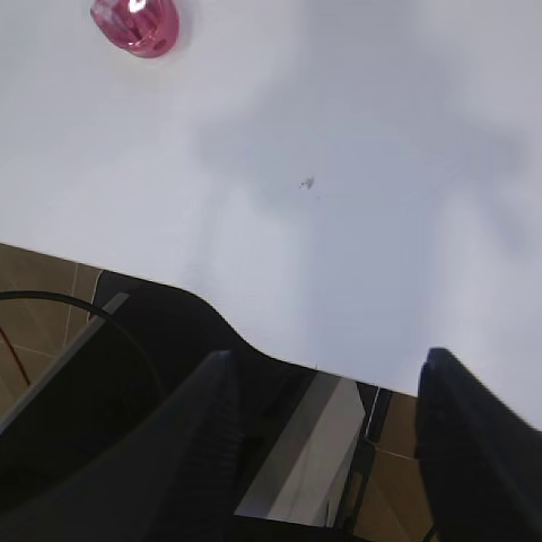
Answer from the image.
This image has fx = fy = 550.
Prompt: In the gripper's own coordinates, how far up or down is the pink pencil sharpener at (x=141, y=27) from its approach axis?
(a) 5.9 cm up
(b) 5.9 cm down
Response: (a) 5.9 cm up

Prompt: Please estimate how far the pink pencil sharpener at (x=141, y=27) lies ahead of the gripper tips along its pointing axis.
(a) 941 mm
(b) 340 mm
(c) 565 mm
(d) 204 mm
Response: (d) 204 mm

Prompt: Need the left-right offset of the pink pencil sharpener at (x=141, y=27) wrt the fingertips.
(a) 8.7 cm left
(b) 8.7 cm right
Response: (a) 8.7 cm left

